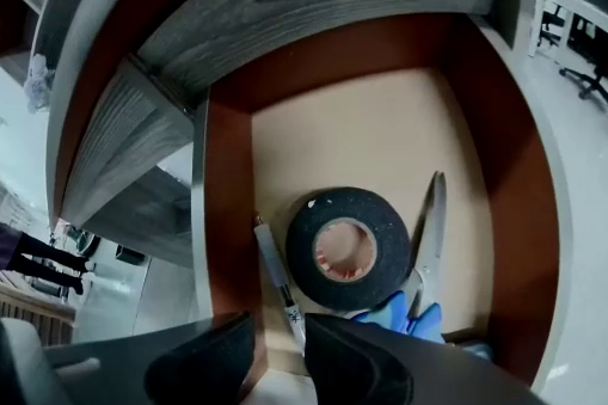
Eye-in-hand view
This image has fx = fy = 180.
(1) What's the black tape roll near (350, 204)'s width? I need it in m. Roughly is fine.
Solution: 0.07 meters
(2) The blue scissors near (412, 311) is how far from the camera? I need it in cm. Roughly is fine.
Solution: 8 centimeters
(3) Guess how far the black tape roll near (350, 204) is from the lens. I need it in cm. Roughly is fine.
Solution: 10 centimeters
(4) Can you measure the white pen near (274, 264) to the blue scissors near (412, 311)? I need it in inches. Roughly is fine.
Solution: 4 inches
